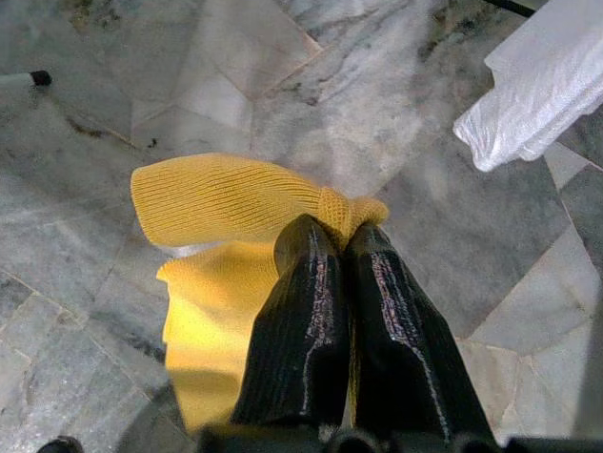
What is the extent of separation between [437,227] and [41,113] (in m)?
0.818

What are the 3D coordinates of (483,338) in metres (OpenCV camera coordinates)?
(0.341, 0.209, 0.722)

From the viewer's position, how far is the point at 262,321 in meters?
0.065

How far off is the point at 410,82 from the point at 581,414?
0.729 metres

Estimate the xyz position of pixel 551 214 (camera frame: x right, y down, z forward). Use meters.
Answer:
(0.516, -0.025, 0.792)

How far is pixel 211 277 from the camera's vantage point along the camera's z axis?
0.132 m

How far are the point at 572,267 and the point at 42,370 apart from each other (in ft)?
3.240

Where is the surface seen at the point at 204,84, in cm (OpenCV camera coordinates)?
(-20.5, -29.8, 80.8)

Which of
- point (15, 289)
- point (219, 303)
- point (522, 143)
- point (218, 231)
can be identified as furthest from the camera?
point (15, 289)

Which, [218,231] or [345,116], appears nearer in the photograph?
[218,231]

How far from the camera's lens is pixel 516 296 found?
74.6 centimetres

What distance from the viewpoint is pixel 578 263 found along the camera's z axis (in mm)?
773

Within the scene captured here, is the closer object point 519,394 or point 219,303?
point 219,303

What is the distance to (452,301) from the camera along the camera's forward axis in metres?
0.727

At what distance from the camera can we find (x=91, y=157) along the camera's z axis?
740mm

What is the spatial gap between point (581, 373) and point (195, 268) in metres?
0.864

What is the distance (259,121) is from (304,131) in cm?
9.3

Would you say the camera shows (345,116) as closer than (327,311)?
No

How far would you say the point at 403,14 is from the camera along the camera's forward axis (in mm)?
885

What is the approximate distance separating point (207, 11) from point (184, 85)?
0.197 m

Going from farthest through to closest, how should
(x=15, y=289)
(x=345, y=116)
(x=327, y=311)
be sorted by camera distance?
1. (x=345, y=116)
2. (x=15, y=289)
3. (x=327, y=311)

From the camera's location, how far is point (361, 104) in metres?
0.813

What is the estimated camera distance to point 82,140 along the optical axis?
749 mm
